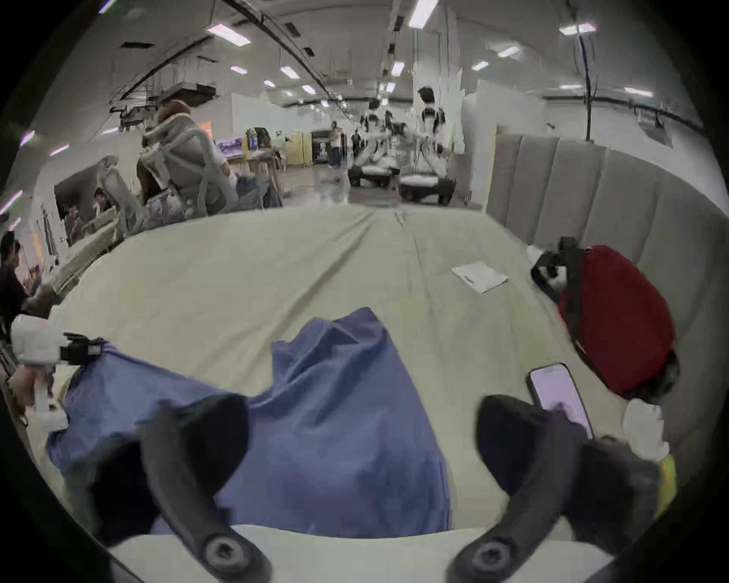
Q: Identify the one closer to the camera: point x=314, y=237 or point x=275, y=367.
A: I'd say point x=275, y=367.
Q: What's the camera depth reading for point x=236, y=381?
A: Roughly 8.5 inches.
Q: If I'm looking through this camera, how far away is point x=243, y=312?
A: 12.3 inches, roughly.
